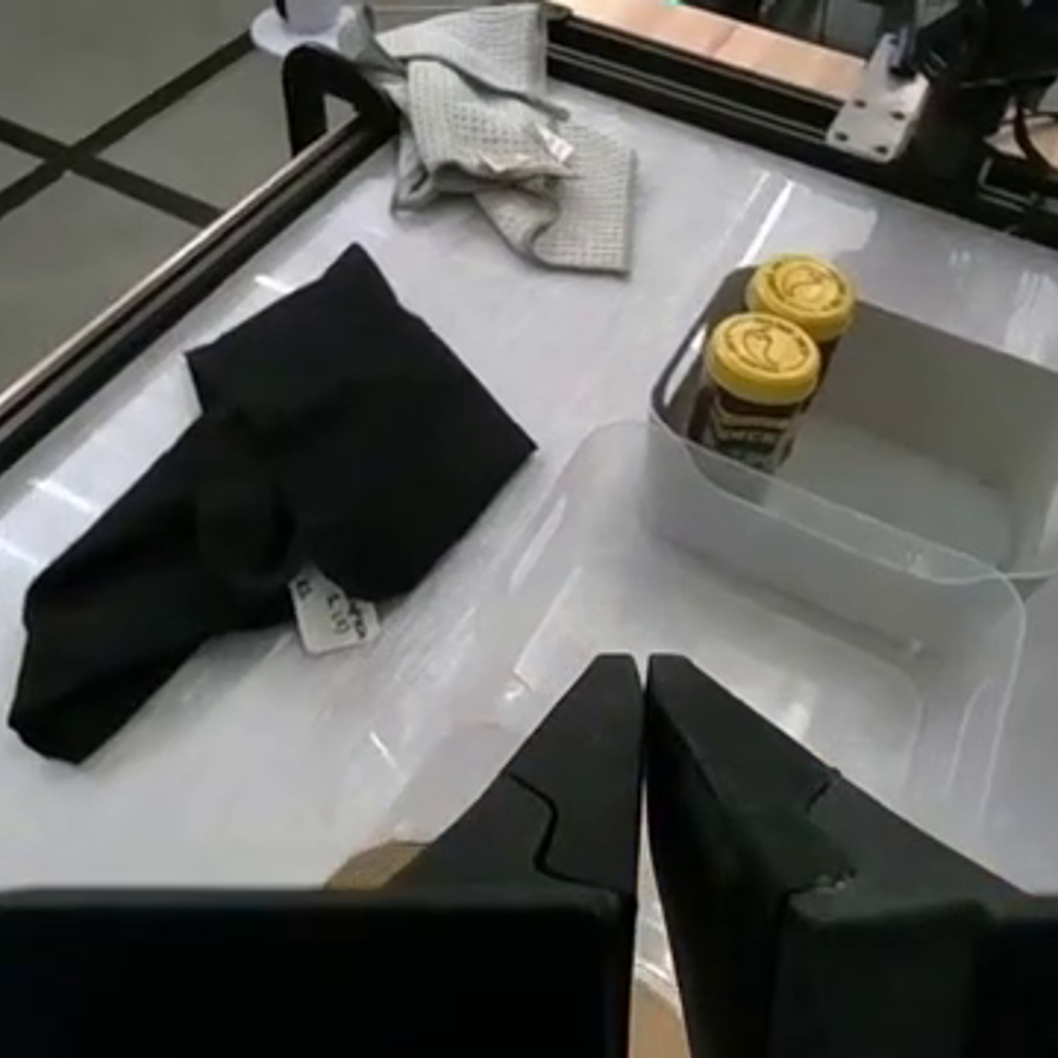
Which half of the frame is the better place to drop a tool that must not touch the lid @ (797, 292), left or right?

left

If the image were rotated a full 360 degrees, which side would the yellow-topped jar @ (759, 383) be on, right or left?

right

